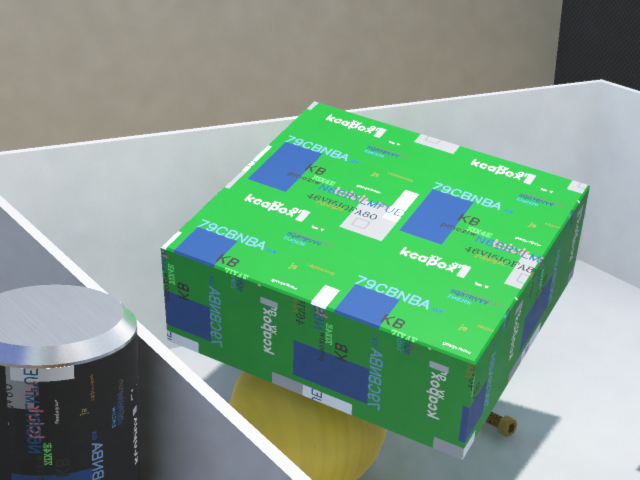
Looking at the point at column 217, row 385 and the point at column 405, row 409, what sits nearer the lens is the point at column 405, row 409.
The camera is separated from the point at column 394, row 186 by 51cm.
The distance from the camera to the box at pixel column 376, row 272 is 46cm.
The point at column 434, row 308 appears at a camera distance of 45cm.
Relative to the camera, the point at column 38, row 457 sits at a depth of 36cm.
